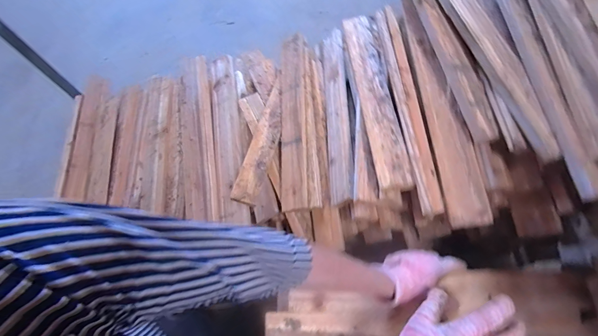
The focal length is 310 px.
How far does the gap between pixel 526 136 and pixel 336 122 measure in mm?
370

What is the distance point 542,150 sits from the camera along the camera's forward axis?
48.3 centimetres

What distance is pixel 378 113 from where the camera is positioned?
2.075ft

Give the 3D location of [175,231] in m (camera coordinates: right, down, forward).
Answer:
(-0.100, 0.051, 0.248)

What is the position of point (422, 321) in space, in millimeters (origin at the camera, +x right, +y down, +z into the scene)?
(159, 198, 396)

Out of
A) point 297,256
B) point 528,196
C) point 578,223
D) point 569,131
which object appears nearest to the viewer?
point 297,256

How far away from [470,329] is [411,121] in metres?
0.358

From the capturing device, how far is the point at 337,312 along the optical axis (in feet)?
1.645

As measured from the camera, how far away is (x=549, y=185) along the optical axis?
51.6cm

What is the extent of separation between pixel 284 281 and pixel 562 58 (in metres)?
0.567

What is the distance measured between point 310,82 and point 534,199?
1.788ft

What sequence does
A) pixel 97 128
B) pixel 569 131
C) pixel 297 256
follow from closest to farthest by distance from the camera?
pixel 297 256
pixel 569 131
pixel 97 128

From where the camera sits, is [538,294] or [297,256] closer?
[297,256]

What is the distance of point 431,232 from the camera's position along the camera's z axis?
641 mm

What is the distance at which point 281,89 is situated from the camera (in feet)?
2.728

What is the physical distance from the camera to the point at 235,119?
0.896 meters

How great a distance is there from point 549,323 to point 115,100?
116.1 cm

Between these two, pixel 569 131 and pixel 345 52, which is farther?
pixel 345 52

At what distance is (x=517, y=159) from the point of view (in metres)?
0.537

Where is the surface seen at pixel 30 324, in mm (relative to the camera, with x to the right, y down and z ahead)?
(-125, 73, 144)

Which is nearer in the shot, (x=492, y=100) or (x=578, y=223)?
(x=492, y=100)

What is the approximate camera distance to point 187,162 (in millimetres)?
876

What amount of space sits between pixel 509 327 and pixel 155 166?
875 mm
